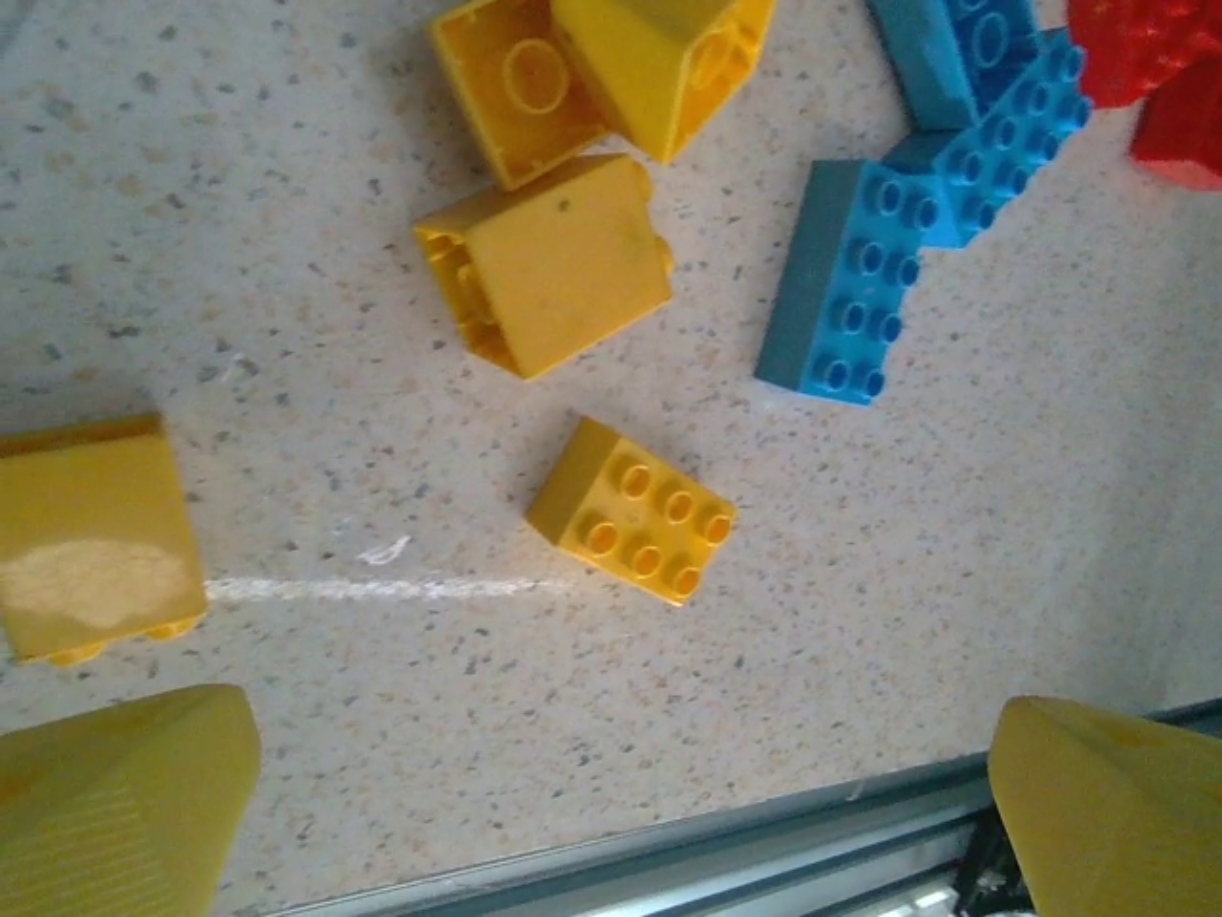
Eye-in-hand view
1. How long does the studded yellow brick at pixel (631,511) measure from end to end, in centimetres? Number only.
5.0
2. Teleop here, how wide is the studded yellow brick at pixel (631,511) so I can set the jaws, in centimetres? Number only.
3.1
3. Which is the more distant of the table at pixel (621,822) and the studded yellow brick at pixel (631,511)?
table
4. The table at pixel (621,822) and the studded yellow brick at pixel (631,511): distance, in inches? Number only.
5.0
